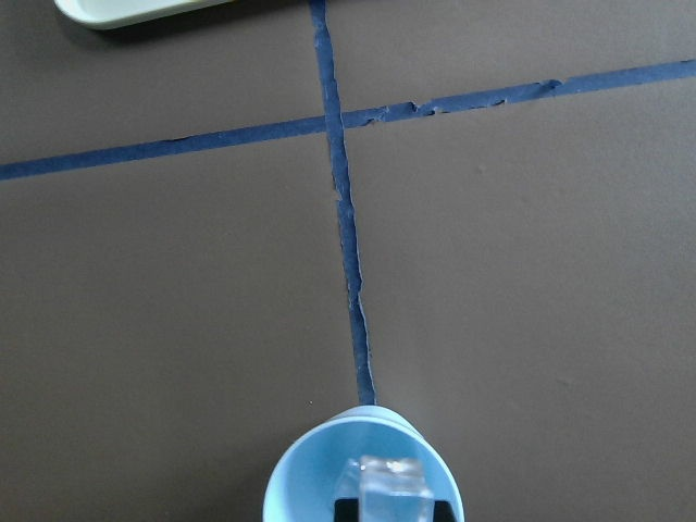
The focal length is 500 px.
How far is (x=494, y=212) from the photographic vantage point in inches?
11.22

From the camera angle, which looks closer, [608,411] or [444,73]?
[608,411]

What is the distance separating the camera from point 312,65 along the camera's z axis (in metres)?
0.303

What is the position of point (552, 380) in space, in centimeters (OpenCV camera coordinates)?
(11.1, 6.6, 27.3)

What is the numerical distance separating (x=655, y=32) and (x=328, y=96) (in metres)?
0.191

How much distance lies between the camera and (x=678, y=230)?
0.276 meters

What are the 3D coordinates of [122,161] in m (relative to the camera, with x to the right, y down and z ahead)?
(-0.138, -0.060, 0.306)

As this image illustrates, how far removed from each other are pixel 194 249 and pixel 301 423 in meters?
0.119

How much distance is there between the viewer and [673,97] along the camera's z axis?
0.283 metres

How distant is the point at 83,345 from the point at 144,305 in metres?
0.043

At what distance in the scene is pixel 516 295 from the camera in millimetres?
280

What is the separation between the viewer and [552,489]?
268mm

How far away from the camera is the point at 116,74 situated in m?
0.312

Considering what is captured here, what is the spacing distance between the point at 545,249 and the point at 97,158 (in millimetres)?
271

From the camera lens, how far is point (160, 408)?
289 mm

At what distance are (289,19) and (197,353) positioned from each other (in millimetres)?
209

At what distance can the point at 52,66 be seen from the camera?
1.039 feet

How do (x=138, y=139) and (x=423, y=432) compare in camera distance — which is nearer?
(x=423, y=432)

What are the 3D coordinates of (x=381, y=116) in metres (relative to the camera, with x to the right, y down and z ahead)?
(0.019, -0.084, 0.296)

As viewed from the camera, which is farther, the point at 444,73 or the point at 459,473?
the point at 444,73

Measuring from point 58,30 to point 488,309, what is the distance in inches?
12.50
